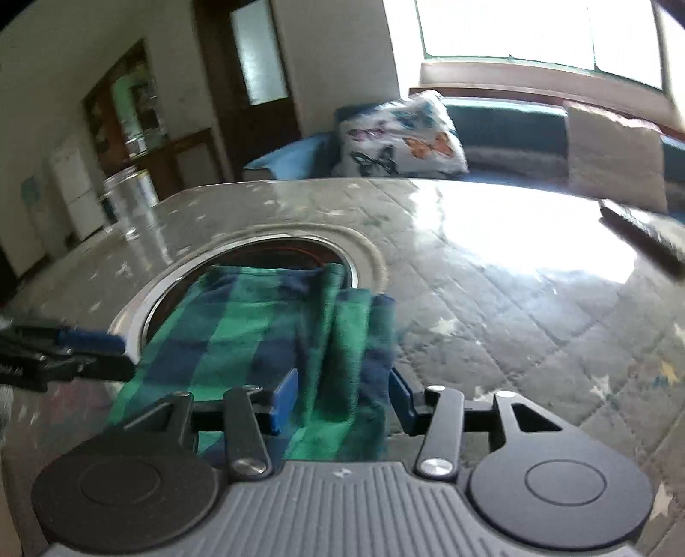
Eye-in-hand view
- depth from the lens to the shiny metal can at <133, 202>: 52.9 cm
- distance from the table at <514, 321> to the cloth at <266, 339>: 18.1 cm
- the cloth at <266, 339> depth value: 19.2 cm
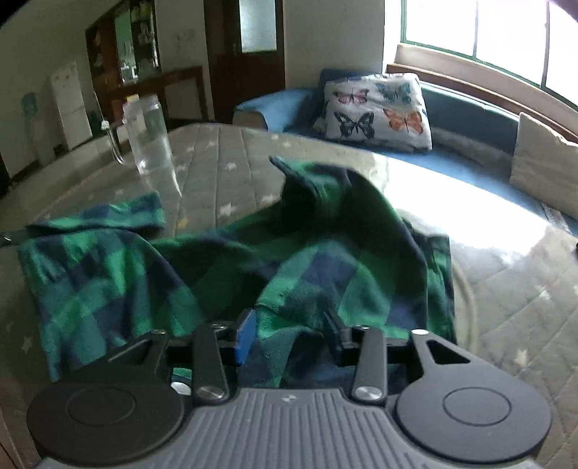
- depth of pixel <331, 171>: 26.3 cm
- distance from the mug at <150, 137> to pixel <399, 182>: 44.8 cm
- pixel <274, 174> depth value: 41.8 cm
